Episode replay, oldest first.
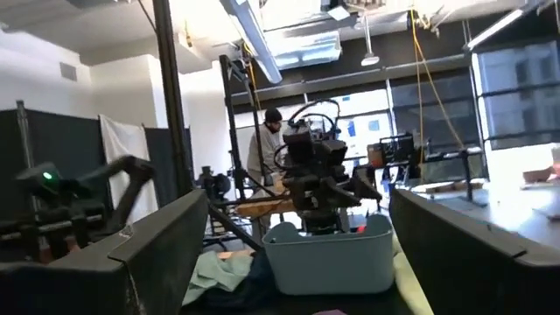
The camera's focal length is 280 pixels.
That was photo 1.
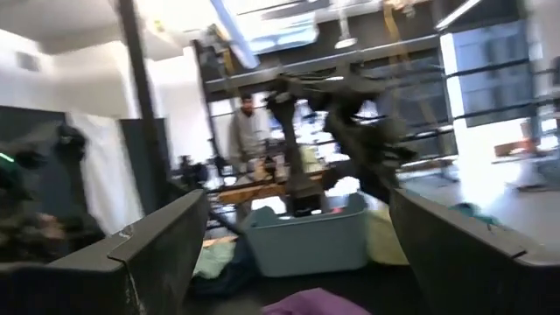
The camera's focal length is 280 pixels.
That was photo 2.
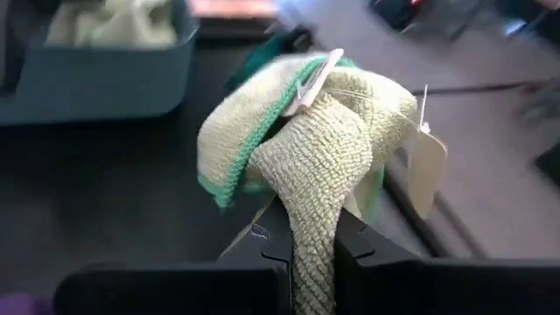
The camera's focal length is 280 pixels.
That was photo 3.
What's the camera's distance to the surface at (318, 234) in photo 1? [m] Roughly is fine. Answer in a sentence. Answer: It's roughly 0.7 m from the lens.
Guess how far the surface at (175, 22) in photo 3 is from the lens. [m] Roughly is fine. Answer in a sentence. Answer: It's 0.4 m away.
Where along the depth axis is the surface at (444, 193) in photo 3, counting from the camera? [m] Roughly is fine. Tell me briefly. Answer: About 1.7 m from the camera.
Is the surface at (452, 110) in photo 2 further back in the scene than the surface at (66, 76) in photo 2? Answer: Yes.
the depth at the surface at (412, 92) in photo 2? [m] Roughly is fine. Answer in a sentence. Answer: It's about 4.9 m away.
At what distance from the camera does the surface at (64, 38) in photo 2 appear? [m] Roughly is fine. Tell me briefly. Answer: Somewhere near 3.9 m.
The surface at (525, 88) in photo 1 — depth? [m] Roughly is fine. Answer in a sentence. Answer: The surface at (525, 88) in photo 1 sits about 4.5 m away.
